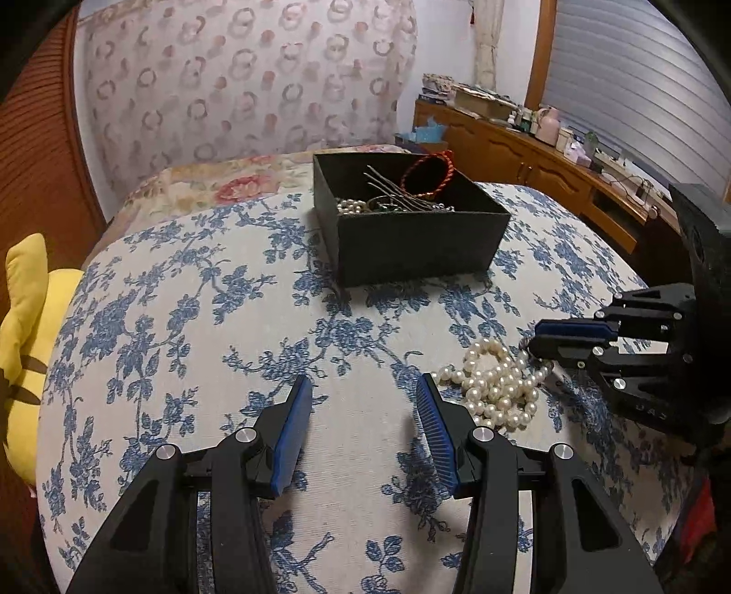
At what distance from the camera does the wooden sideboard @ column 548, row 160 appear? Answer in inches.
Roughly 41.1 inches.
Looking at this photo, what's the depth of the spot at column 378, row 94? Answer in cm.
160.8 centimeters or so.
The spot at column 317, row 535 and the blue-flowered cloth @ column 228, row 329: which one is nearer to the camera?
The spot at column 317, row 535 is nearer.
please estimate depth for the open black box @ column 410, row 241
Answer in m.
It's 0.175 meters away.
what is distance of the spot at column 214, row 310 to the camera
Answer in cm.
Estimated at 17.1 centimeters.
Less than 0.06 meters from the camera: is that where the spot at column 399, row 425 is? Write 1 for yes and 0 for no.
0
